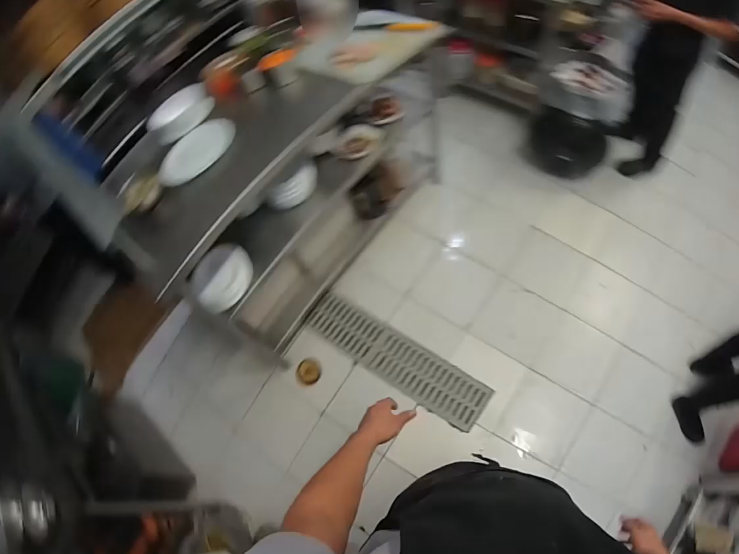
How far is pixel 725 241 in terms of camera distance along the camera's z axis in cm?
141.0

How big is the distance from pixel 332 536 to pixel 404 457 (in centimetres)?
103.3

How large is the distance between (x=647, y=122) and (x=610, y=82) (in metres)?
0.275

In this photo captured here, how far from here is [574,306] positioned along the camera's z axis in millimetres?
1498

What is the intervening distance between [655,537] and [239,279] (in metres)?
1.213

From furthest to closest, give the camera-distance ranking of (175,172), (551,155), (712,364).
(551,155) → (712,364) → (175,172)

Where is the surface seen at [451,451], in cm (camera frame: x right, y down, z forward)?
(27.4, 62.5, 133.1)

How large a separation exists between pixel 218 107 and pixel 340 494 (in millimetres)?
1141

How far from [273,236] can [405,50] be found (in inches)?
28.56

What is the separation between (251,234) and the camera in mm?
1378

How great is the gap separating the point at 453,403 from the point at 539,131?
1.167 m

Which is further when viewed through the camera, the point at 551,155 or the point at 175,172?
the point at 551,155

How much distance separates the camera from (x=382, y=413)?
0.709 m

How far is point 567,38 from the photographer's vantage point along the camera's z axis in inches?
65.35

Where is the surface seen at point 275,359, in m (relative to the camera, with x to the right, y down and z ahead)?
(-0.380, 0.309, 1.544)

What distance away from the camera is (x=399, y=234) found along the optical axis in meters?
1.734

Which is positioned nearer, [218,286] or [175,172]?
[175,172]

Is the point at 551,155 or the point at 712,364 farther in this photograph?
the point at 551,155

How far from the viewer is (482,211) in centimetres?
170.4

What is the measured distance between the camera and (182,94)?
3.457 feet

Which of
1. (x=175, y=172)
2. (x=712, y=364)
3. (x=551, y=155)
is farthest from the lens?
(x=551, y=155)

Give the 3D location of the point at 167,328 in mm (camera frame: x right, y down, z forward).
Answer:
(-967, 201, 1718)

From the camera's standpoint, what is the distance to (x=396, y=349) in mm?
1584
